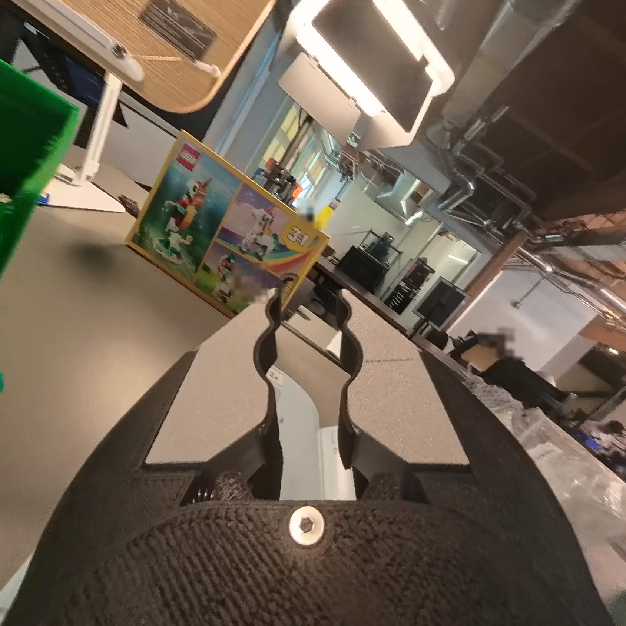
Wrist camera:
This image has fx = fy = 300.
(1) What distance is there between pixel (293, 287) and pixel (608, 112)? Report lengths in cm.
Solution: 391.6 cm.
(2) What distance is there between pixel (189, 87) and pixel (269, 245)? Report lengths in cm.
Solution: 19.4 cm.
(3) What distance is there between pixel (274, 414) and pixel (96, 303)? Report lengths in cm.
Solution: 22.5 cm.
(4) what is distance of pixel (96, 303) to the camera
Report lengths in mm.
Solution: 230 mm.
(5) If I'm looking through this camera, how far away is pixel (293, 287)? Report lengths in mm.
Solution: 338 mm.
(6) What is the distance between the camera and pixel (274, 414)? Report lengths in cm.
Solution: 7.4 cm.
